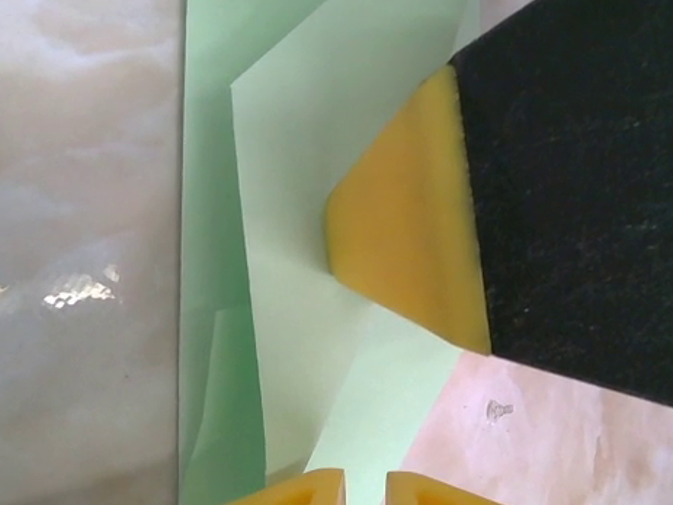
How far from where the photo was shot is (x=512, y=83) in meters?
0.063

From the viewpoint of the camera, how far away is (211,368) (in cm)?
10.3

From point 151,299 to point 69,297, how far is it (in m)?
0.013

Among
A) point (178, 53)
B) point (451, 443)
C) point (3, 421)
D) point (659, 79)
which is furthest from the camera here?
point (451, 443)

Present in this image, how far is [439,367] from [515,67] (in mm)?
99

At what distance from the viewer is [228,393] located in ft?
0.344

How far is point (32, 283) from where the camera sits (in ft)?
0.279

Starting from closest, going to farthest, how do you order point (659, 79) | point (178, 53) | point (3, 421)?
point (659, 79) → point (3, 421) → point (178, 53)

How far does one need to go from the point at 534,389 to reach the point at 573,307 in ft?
0.429

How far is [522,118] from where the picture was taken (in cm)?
6.2

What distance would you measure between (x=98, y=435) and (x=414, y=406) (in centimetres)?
7.6

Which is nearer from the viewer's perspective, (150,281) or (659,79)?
(659,79)

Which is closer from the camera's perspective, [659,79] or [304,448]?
[659,79]

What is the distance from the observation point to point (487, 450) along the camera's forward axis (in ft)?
0.520

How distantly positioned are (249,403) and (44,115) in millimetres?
59

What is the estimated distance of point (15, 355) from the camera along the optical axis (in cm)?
8.3

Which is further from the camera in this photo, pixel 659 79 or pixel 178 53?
pixel 178 53

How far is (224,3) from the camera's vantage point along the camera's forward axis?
11.1 centimetres

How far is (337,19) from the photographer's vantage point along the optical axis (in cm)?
13.1

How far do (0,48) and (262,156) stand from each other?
0.150ft

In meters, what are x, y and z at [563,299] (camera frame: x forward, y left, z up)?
(0.060, -0.024, -0.005)

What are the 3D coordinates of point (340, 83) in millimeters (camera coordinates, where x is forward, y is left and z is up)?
(130, -1, 38)

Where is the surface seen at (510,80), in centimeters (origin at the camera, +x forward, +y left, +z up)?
(6.3, -1.9, 1.9)
